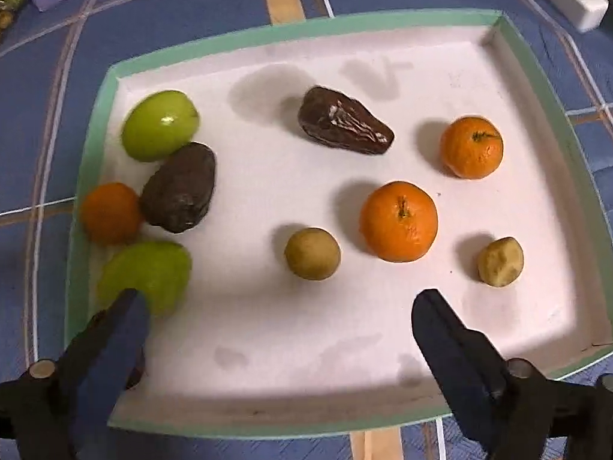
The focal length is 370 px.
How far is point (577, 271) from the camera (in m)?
0.156
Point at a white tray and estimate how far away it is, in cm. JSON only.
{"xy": [261, 351], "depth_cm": 17.3}
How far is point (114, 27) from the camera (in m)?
0.302
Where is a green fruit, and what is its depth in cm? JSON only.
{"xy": [161, 124], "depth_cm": 20.1}
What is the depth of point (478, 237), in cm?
17.7
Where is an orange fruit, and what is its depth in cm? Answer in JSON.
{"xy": [397, 218], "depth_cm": 15.8}
